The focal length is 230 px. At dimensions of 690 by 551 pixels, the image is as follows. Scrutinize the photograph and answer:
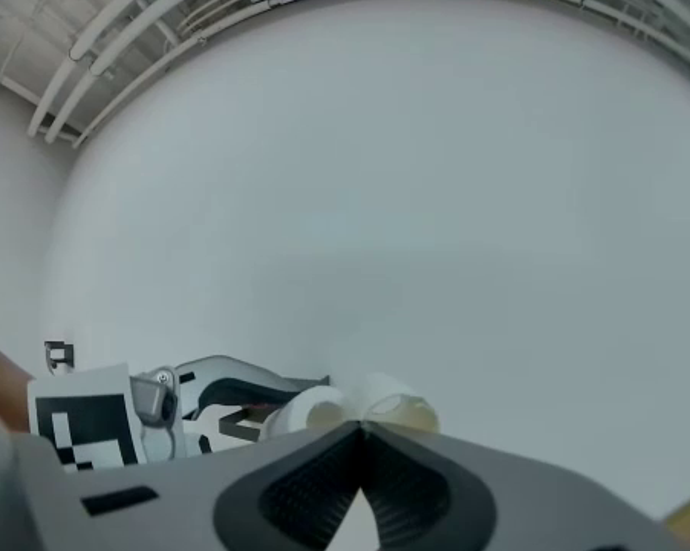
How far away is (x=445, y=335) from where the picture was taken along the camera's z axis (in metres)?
0.310

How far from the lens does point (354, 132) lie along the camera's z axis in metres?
0.435

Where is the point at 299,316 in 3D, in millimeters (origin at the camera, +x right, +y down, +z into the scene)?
(-76, 65, 370)

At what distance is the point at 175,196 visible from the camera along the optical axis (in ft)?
1.745

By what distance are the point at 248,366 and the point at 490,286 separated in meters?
0.338

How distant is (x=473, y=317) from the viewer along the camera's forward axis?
12.07 inches

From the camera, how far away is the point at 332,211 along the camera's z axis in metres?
0.400

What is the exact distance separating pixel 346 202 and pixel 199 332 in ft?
1.236

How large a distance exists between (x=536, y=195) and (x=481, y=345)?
284 millimetres

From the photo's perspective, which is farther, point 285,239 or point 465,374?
point 285,239

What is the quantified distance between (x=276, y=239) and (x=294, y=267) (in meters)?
0.068

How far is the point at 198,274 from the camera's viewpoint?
44.5 cm

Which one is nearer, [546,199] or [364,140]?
[546,199]

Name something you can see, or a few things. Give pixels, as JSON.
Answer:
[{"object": "roll", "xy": [314, 410]}]

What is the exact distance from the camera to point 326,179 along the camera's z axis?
42.0 centimetres

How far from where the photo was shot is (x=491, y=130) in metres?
0.371

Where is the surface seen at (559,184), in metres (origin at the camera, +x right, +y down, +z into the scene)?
(0.387, -0.183, 0.317)
